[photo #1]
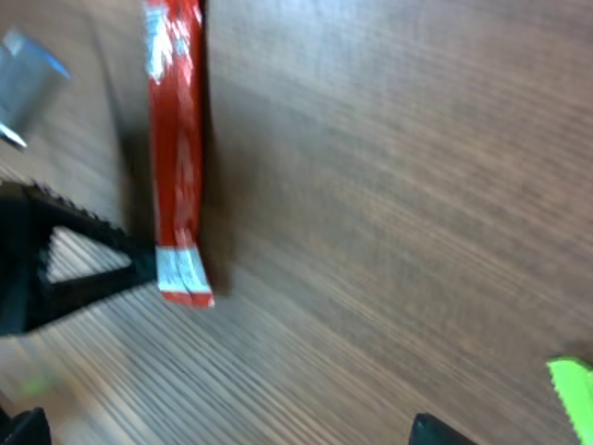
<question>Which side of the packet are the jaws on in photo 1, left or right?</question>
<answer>Right</answer>
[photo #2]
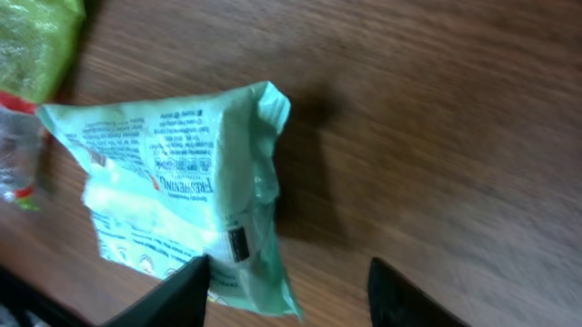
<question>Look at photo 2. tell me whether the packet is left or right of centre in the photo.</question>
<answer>Left</answer>
